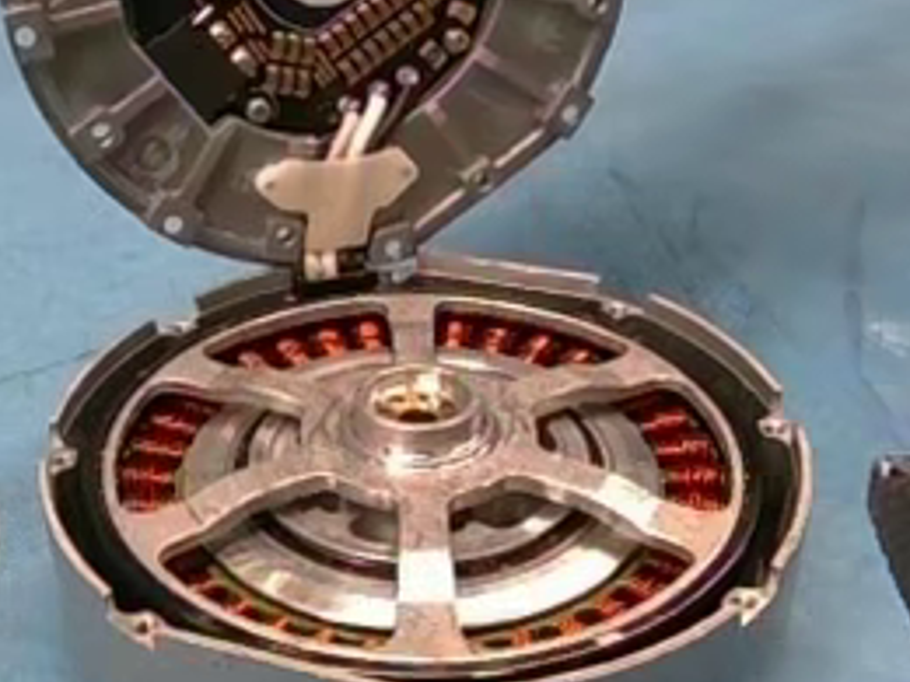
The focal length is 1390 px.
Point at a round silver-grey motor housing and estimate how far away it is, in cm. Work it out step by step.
Location: (428, 554)
Edge pixels: (43, 472), (777, 625)
Apparent size = sqrt((777 - 43)^2 + (625 - 472)^2) = 750 px
Actual size ≈ 8.8 cm
Depth = focal length * actual size / apparent size = 1390 * 8.8 / 750 = 16.3 cm
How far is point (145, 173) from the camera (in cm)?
19.2
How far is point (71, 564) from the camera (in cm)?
15.7
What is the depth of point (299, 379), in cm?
18.8
